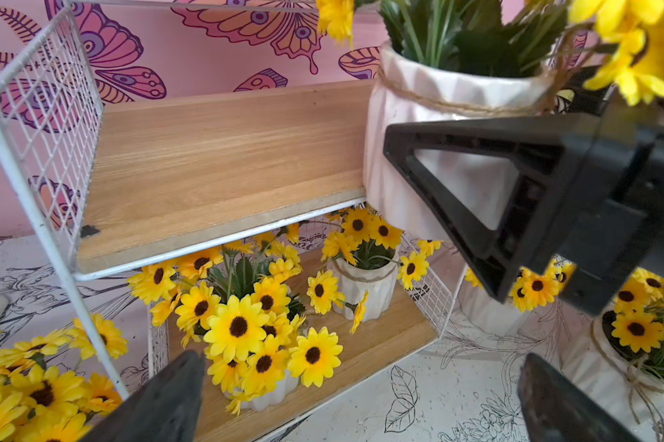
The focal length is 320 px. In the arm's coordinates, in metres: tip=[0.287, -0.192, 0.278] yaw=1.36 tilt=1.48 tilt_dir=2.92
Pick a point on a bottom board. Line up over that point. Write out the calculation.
Bottom board: pixel (379, 344)
Where the gripper would land: below the picture
Error right in the picture ≈ 0.049 m
Error up in the picture ≈ 0.174 m
Picture right, in the arm's axes = (cos(yaw), sin(yaw)) = (cos(1.36), sin(1.36)) = (0.209, 0.978)
Picture up, in the arm's axes = (-sin(yaw), cos(yaw)) = (-0.978, 0.209)
Move = error right × picture right + error up × picture up = 0.049 × (0.209, 0.978) + 0.174 × (-0.978, 0.209) = (-0.160, 0.084) m
Goal = tip + move = (0.287, -0.192) + (-0.160, 0.084) = (0.127, -0.108) m
Length of the move = √((-0.160)² + 0.084²) = 0.181 m
Lined up to begin with (within 0.02 m)? 0.181 ≥ 0.02, so no
